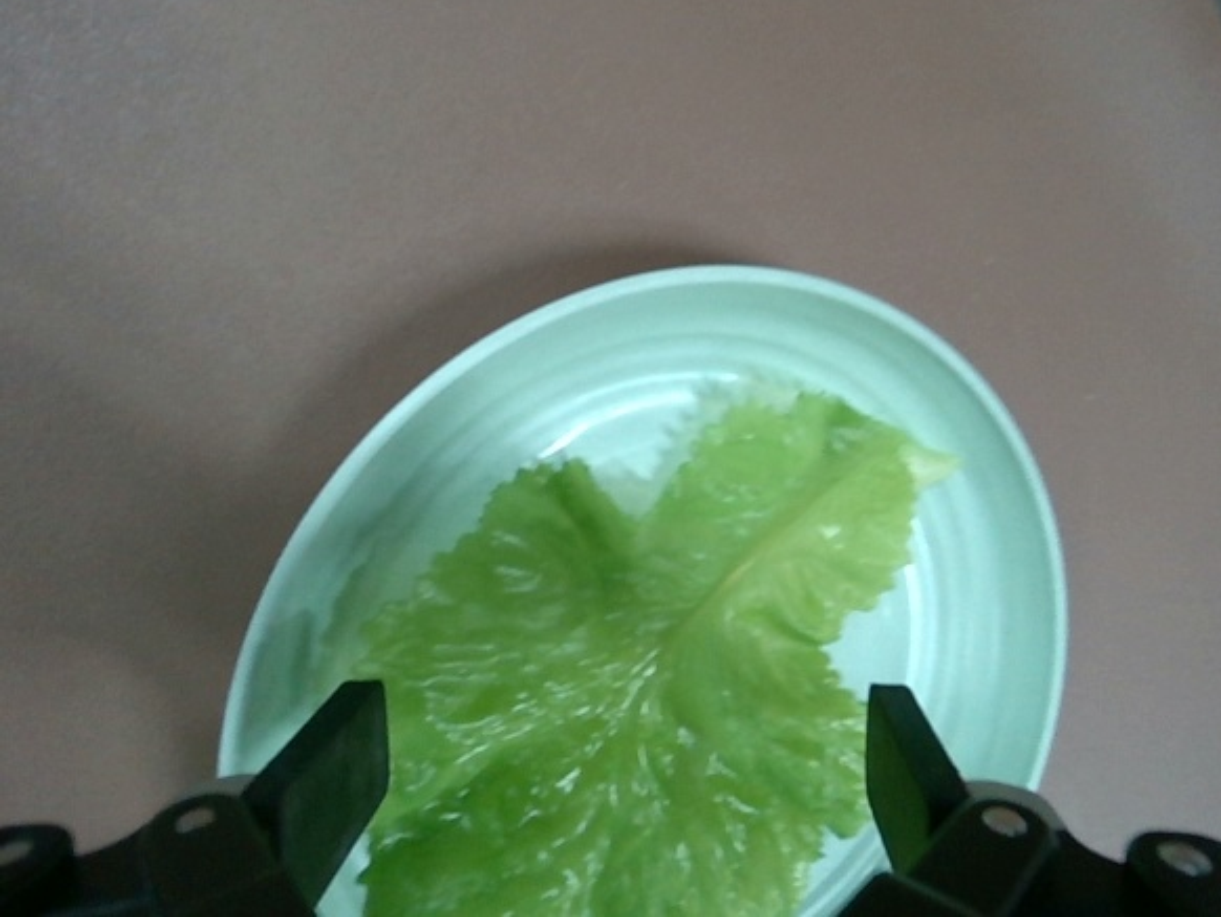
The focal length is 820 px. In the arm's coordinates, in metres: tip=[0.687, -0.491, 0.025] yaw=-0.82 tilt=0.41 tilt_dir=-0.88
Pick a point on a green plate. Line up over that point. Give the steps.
Green plate: at (987, 582)
Going straight down, the gripper lands at: (611, 709)
Offset right in the image ~ 0.104 m
Offset up in the image ~ 0.012 m
Image right, in the arm's axes = (cos(yaw), sin(yaw)) = (cos(-0.82), sin(-0.82)) = (0.682, -0.731)
Image up, in the arm's axes = (-sin(yaw), cos(yaw)) = (0.731, 0.682)
Move = offset right * image right + offset up * image up = 0.104 * (0.682, -0.731) + 0.012 * (0.731, 0.682) = (0.080, -0.068) m
Goal = tip + move = (0.687, -0.491) + (0.080, -0.068) = (0.767, -0.559) m
Distance to move = sqrt(0.080**2 + (-0.068)**2) = 0.105 m
Lined up to begin with (within 0.02 m)? 0.105 >= 0.02, so no
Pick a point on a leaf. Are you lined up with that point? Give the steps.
Leaf: at (653, 697)
Going straight down, the gripper lands at: (611, 709)
Offset right in the image ~ 0.009 m
Offset up in the image ~ 0.001 m
Image right, in the arm's axes = (cos(yaw), sin(yaw)) = (cos(-0.82), sin(-0.82)) = (0.682, -0.731)
Image up, in the arm's axes = (-sin(yaw), cos(yaw)) = (0.731, 0.682)
Move = offset right * image right + offset up * image up = 0.009 * (0.682, -0.731) + 0.001 * (0.731, 0.682) = (0.007, -0.006) m
Goal = tip + move = (0.687, -0.491) + (0.007, -0.006) = (0.694, -0.497) m
Distance to move = sqrt(0.007**2 + (-0.006)**2) = 0.009 m
Lined up (within 0.02 m)? 0.009 < 0.02, so yes
